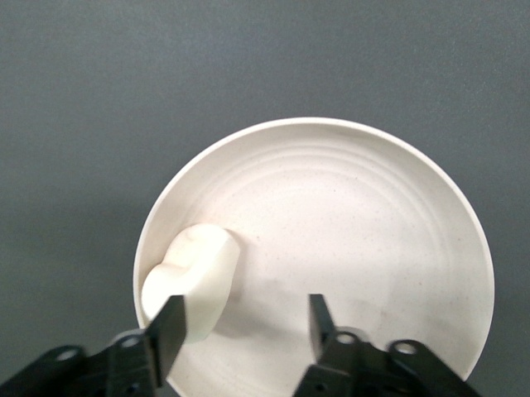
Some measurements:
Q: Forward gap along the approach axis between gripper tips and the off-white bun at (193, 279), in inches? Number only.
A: 0.2
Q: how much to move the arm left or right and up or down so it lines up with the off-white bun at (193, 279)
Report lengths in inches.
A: left by 1.1, then up by 0.8
